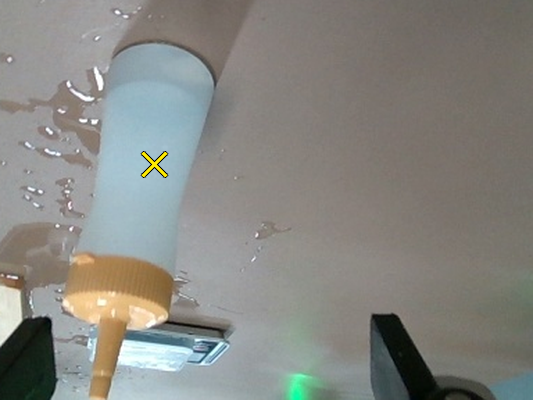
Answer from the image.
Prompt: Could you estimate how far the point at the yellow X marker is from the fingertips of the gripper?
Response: About 14.5 centimeters from the point at the yellow X marker.

